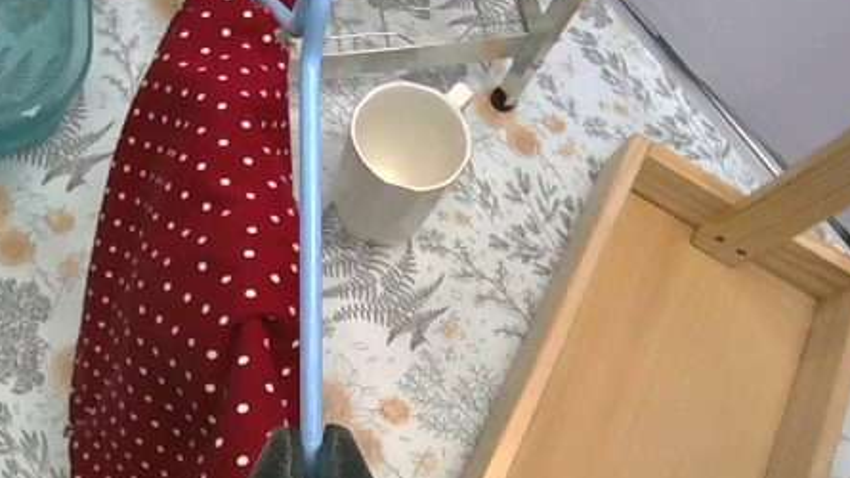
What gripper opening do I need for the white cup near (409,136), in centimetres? Around 8.0 centimetres across.
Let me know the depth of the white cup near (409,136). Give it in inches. About 21.0 inches.
